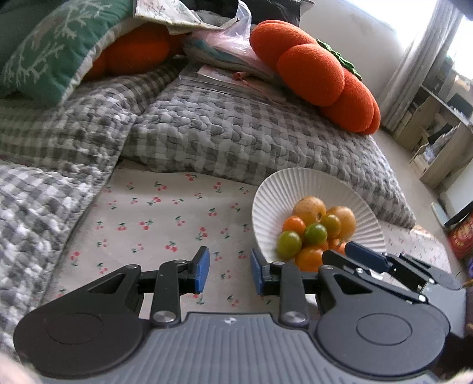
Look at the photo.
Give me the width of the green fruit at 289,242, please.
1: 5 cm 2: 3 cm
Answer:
2: 3 cm
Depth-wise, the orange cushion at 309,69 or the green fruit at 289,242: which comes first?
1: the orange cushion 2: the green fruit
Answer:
2: the green fruit
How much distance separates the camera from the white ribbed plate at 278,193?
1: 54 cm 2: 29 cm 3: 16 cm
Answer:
2: 29 cm
